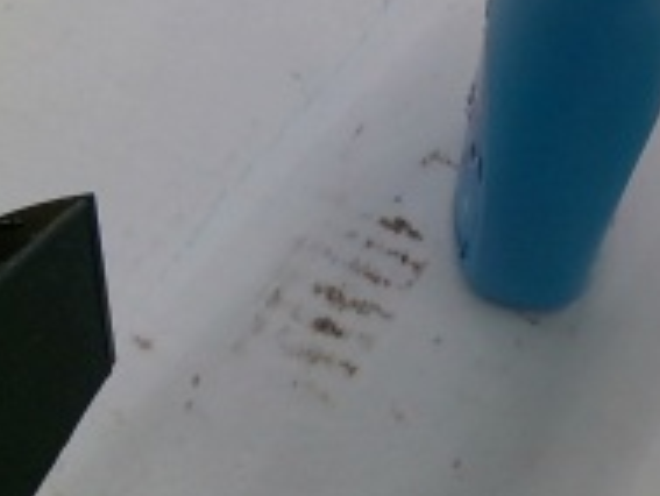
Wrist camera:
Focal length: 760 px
Operator: When you look at this picture and think about how far things are from the camera, which would you say is nearer, the spot at pixel <350, 29> or the bottle near <588, 57>?
Robot: The bottle near <588, 57>.
Operator: Out of the spot at pixel <448, 375> and the spot at pixel <441, 61>, which is closer in?
Robot: The spot at pixel <448, 375>.
Operator: How much farther from the camera is the spot at pixel <141, 333> than the spot at pixel <22, 476>?
Robot: Roughly 174 mm.
Operator: I want to know how far the spot at pixel <525, 117> is from the camera.
Robot: Roughly 177 mm.
